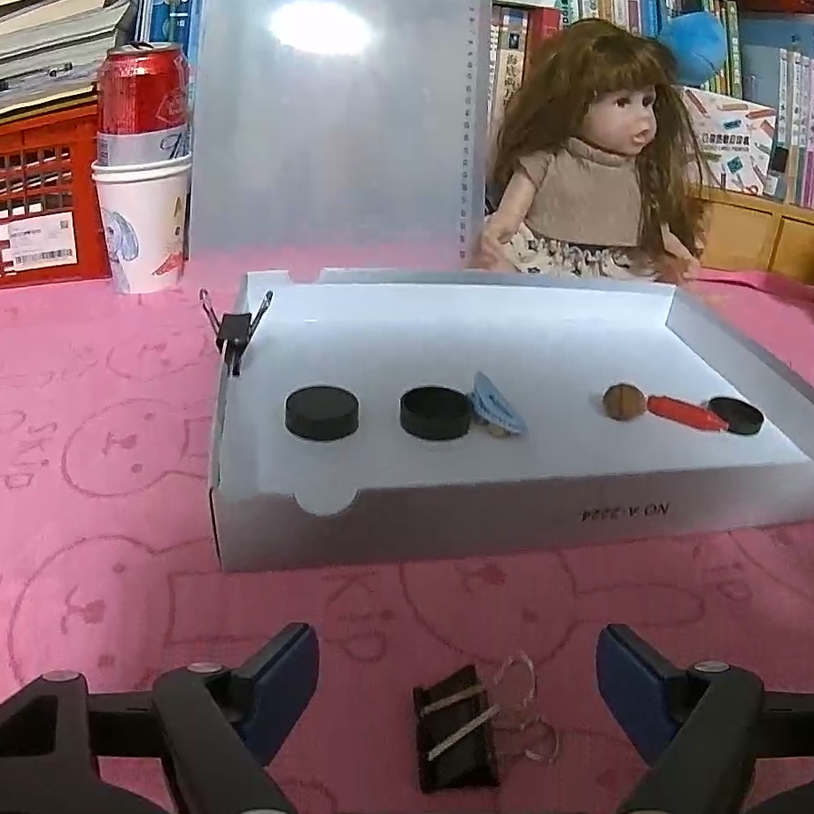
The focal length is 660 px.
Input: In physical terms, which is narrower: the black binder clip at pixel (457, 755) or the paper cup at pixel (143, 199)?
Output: the black binder clip
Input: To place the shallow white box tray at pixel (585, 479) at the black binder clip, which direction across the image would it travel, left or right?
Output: left
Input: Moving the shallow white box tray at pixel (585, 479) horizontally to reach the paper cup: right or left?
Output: left
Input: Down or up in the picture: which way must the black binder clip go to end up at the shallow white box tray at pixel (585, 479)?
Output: up
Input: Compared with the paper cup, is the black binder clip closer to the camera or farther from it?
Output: closer
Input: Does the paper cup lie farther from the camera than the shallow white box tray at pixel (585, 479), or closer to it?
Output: farther
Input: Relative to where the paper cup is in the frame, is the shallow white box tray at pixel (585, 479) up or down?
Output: down
